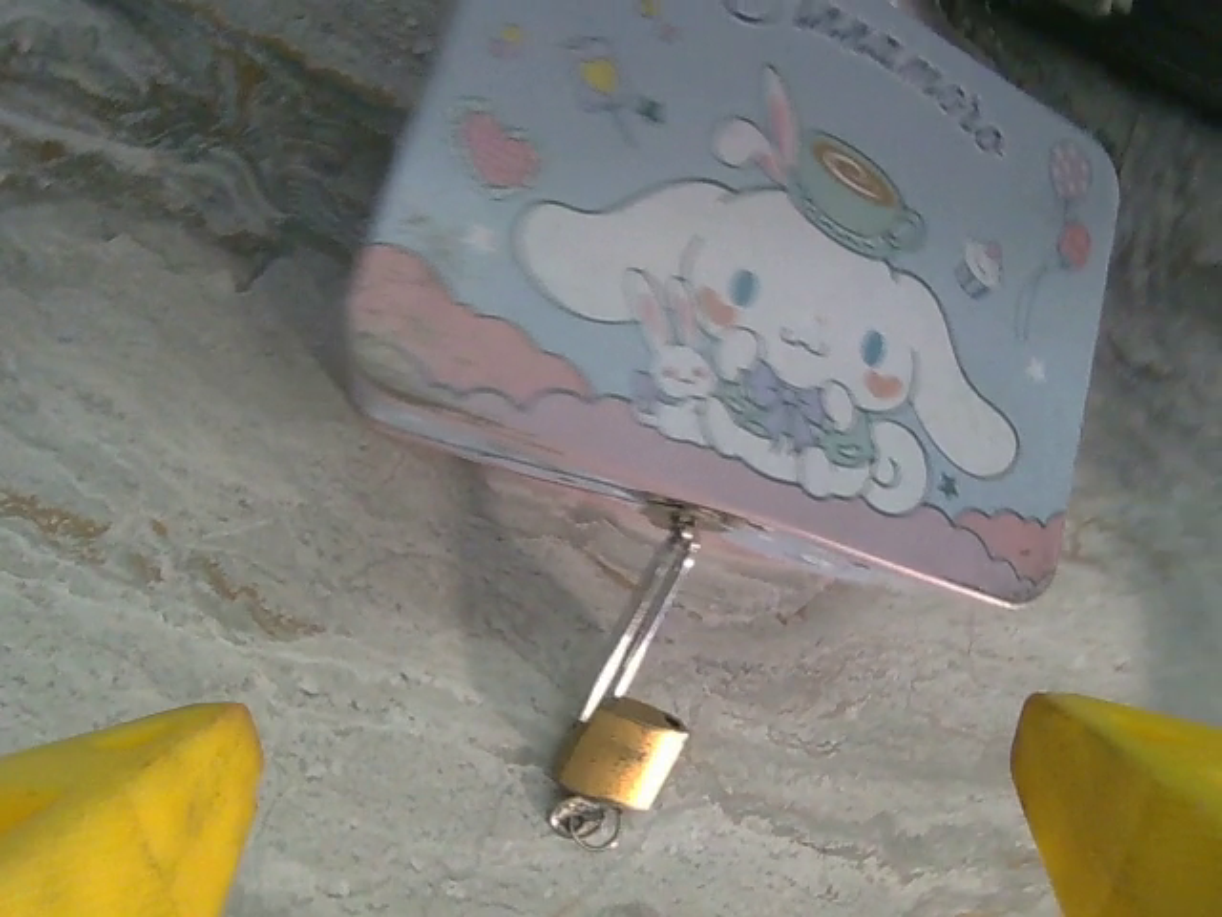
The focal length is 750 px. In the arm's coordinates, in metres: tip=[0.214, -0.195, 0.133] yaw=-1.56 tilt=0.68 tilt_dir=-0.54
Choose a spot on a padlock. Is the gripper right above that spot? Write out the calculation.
Padlock: at (623, 751)
Spot straight below the gripper: (460, 637)
Error right in the image ≈ 0.041 m
Error up in the image ≈ -0.029 m
Image right, in the arm's axes = (cos(yaw), sin(yaw)) = (cos(-1.56), sin(-1.56)) = (0.011, -1.000)
Image up, in the arm's axes = (-sin(yaw), cos(yaw)) = (1.000, 0.011)
Move = error right * image right + error up * image up = 0.041 * (0.011, -1.000) + (-0.029) * (1.000, 0.011) = (-0.029, -0.041) m
Target = tip + move = (0.214, -0.195) + (-0.029, -0.041) = (0.185, -0.236) m
Length of the move = sqrt((-0.029)^2 + (-0.041)^2) = 0.050 m
Lined up (within 0.02 m)? 0.050 >= 0.02, so no
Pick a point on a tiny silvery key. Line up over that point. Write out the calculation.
Tiny silvery key: at (587, 818)
Spot straight below the gripper: (460, 637)
Error right in the image ≈ 0.036 m
Error up in the image ≈ -0.051 m
Image right, in the arm's axes = (cos(yaw), sin(yaw)) = (cos(-1.56), sin(-1.56)) = (0.011, -1.000)
Image up, in the arm's axes = (-sin(yaw), cos(yaw)) = (1.000, 0.011)
Move = error right * image right + error up * image up = 0.036 * (0.011, -1.000) + (-0.051) * (1.000, 0.011) = (-0.051, -0.037) m
Target = tip + move = (0.214, -0.195) + (-0.051, -0.037) = (0.163, -0.232) m
Length of the move = sqrt((-0.051)^2 + (-0.037)^2) = 0.063 m
Lined up before the move (within 0.02 m)? 0.063 >= 0.02, so no
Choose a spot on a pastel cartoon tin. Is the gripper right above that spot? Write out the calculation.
Pastel cartoon tin: at (764, 287)
Spot straight below the gripper: (460, 637)
Error right in the image ≈ 0.049 m
Error up in the image ≈ 0.078 m
Image right, in the arm's axes = (cos(yaw), sin(yaw)) = (cos(-1.56), sin(-1.56)) = (0.011, -1.000)
Image up, in the arm's axes = (-sin(yaw), cos(yaw)) = (1.000, 0.011)
Move = error right * image right + error up * image up = 0.049 * (0.011, -1.000) + 0.078 * (1.000, 0.011) = (0.079, -0.048) m
Target = tip + move = (0.214, -0.195) + (0.079, -0.048) = (0.293, -0.243) m
Length of the move = sqrt(0.079^2 + (-0.048)^2) = 0.092 m
Lined up (within 0.02 m)? 0.092 >= 0.02, so no
